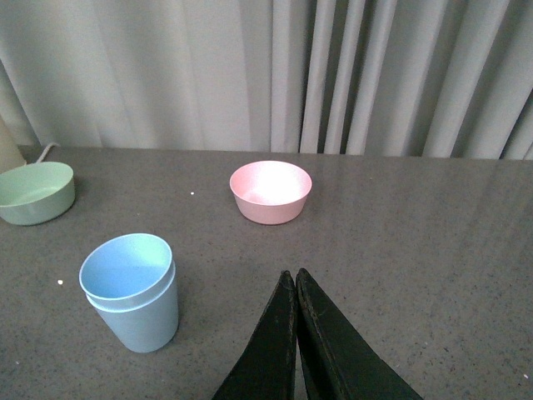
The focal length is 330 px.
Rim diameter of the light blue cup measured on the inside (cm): 7.2
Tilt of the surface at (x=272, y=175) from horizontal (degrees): 57
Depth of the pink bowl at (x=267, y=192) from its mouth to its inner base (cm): 4.6
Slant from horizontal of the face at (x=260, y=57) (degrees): 84
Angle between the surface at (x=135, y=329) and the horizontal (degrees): 82
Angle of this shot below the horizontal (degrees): 34
